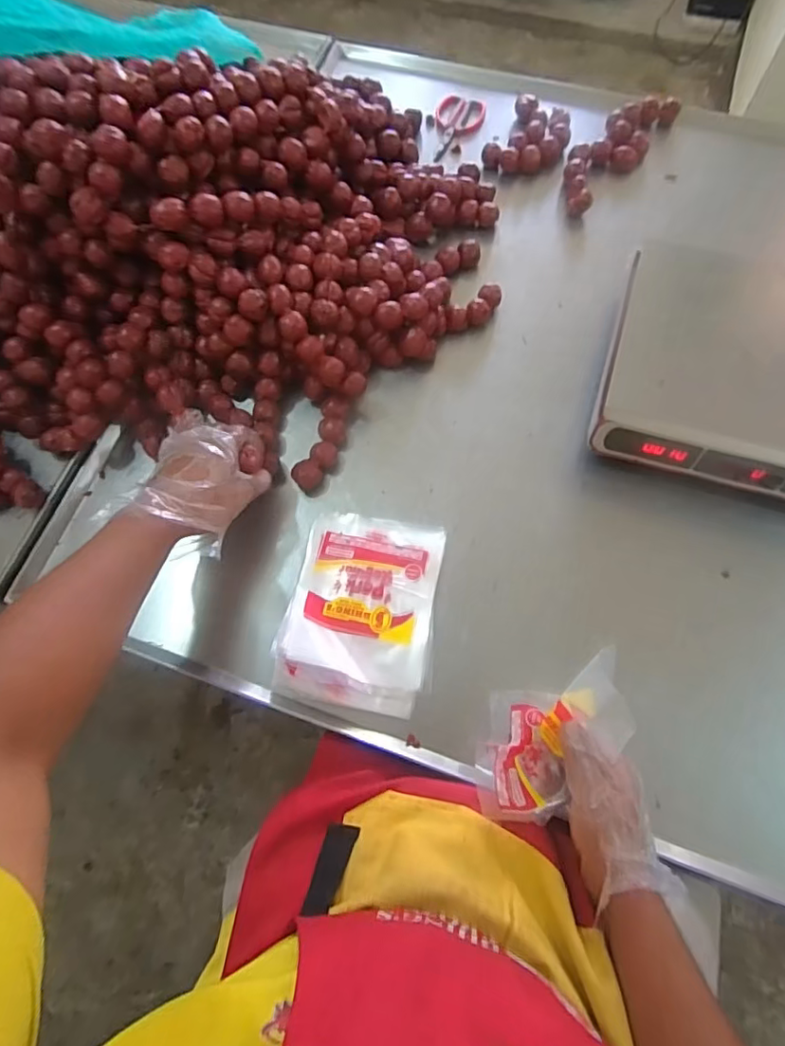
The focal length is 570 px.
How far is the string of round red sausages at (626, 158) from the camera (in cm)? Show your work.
Edges: (563, 203), (678, 100)
Actual size ~ 24.5 cm
Apparent size = sqrt((678 - 563)**2 + (203 - 100)**2) = 154 px
Distance = focal length * actual size / apparent size = 570 * 24.5 / 154 = 90.7 cm
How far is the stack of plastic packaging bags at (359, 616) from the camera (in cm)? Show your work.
Edges: (377, 519), (340, 706)
Actual size ~ 22.1 cm
Apparent size = sqrt((377 - 340)**2 + (706 - 519)**2) = 191 px
Distance = focal length * actual size / apparent size = 570 * 22.1 / 191 = 66.0 cm
